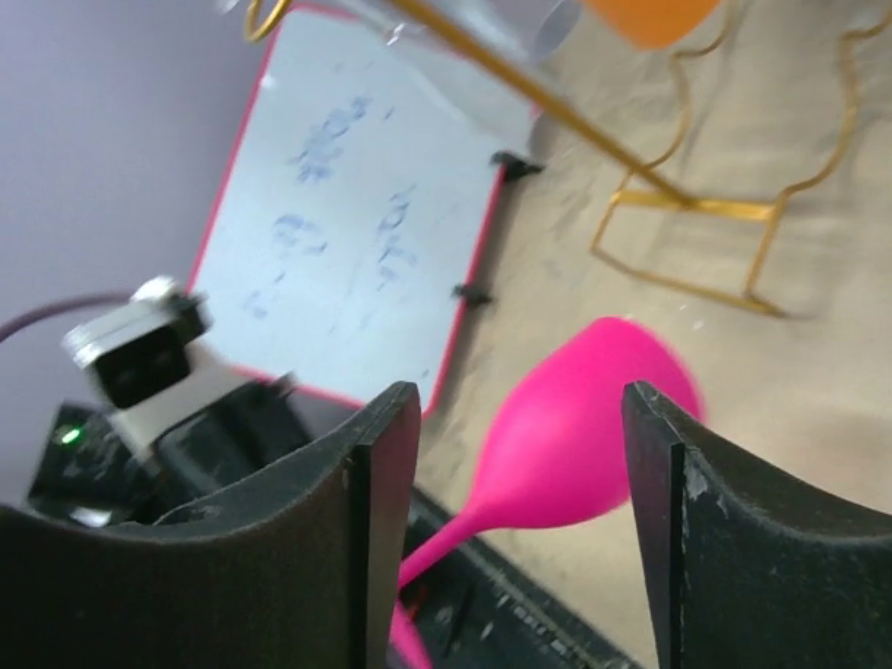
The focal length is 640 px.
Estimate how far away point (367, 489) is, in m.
0.101
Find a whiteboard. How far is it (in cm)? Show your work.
Pixel: (357, 196)
Edges: (229, 172), (477, 253)
Apparent size = √((477 - 229)² + (253 - 172)²) = 261 px
Actual size ≈ 29.0 cm
Distance from the camera = focal length × actual size / apparent size = 640 × 29.0 / 261 = 71.1 cm
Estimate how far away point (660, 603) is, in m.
0.112
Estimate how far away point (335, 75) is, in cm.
70.5
